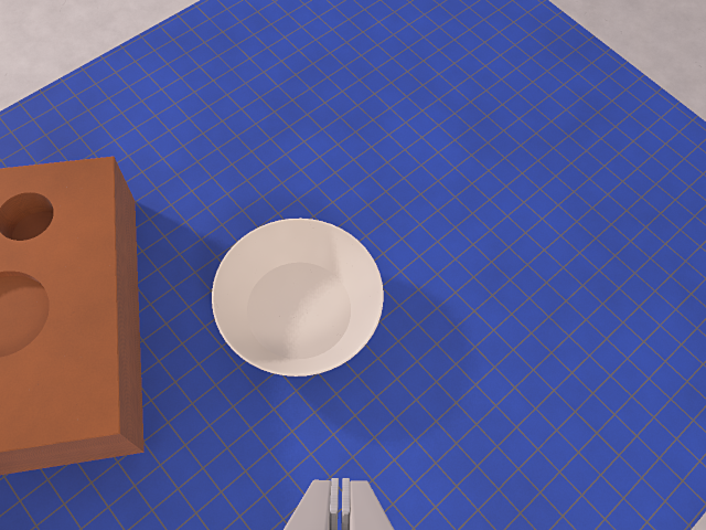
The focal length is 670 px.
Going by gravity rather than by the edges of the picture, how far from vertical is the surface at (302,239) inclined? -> approximately 35°
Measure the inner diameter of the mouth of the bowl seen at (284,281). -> approximately 10.2 centimeters
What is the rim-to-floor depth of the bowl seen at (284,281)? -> approximately 2.7 centimeters
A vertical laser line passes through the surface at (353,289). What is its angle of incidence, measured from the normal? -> approximately 47°
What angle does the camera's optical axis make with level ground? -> approximately 64°
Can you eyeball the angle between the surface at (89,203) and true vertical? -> approximately 90°
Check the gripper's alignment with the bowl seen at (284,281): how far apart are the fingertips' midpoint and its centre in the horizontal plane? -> approximately 14.8 centimeters
